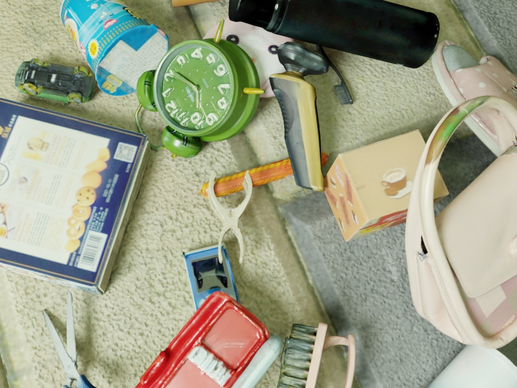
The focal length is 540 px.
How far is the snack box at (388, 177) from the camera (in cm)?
58.7
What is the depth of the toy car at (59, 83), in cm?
64.0
